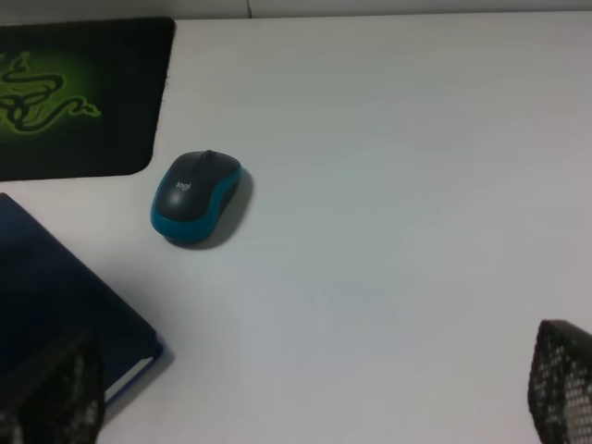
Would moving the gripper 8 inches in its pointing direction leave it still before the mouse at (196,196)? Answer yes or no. yes
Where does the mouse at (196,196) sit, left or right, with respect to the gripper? left
